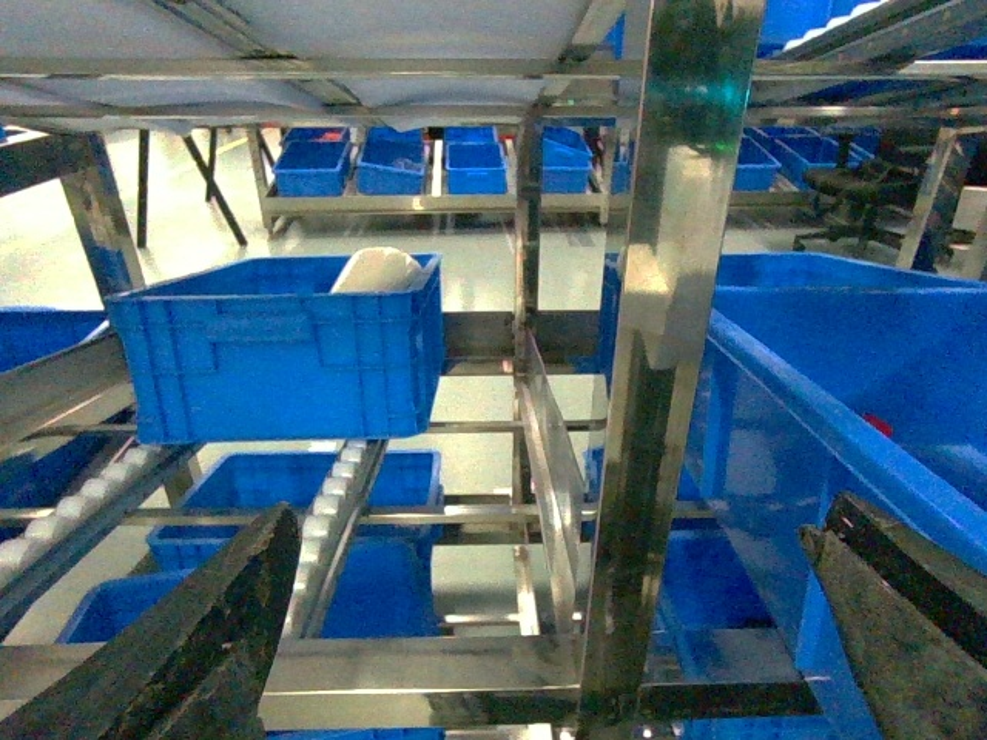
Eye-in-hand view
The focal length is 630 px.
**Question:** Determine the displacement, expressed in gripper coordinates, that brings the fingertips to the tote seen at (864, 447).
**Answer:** 15.2 centimetres to the right / 9.6 centimetres down / 15.2 centimetres forward.

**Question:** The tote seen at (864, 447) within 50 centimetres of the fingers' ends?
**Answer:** Yes.

